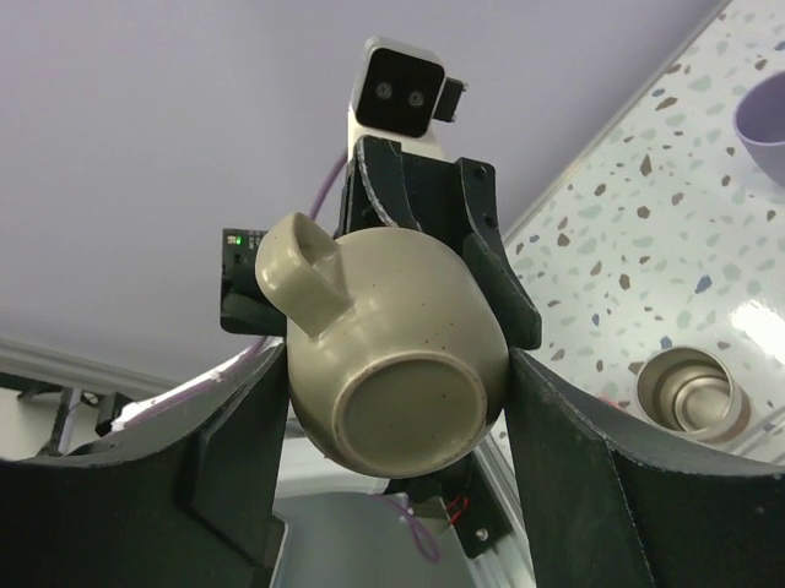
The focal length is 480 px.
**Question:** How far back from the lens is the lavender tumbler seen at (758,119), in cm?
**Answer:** Roughly 44.9 cm from the viewpoint.

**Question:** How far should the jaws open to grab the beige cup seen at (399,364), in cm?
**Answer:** Roughly 5.4 cm.

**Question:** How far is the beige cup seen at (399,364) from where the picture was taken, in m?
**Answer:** The beige cup seen at (399,364) sits about 0.112 m away.

